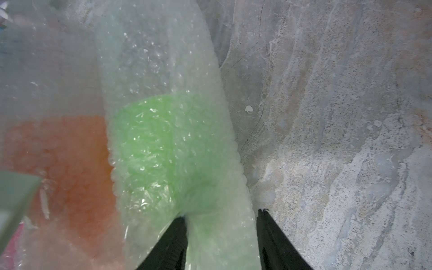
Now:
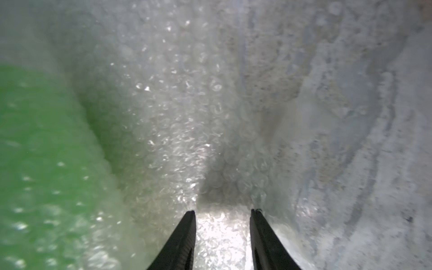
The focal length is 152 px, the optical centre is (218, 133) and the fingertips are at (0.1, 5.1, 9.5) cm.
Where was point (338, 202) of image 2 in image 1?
[369, 233]
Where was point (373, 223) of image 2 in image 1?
[389, 252]
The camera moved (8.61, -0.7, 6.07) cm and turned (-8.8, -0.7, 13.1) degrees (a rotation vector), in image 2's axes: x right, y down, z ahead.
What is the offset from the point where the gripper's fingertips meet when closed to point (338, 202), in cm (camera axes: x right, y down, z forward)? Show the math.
Match in image 1: (369, 233)
Lens distortion: small
Without the rotation = (369, 233) rotated by (8.8, 0.7, -13.1) degrees = (378, 170)
Shift in x = 378 − 338 = 40 px
Pixels from centre = 378 − 218 = 160 px
Depth = (focal length × move right − pixels from centre × move ahead) / shift = (152 × 8.61 − 160 × 6.07) / 40 = (1308.72 − 971.2) / 40 = 337.52 / 40 = 8.4 cm
Right of the camera ≈ 6.6 cm
Down from the camera ≈ 3.6 cm
From the fingertips = (right, down, depth) − fingertips = (6.6, 3.6, 8.4) − (0.1, 5.1, 9.5) = (6.5, -1.5, -1.1) cm
Between the fingers? no
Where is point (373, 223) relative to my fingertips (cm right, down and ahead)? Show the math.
Match in image 1: (389, 252)
Lens distortion: small, but non-square pixels can throw off triangulation
Depth by eye ≈ 8.5 cm
Right of the camera ≈ 8.7 cm
Down from the camera ≈ 4.7 cm
From the fingertips = (right, down, depth) − fingertips = (8.7, 4.7, 8.5) − (0.1, 5.1, 9.5) = (8.6, -0.4, -1.0) cm
Between the fingers? no
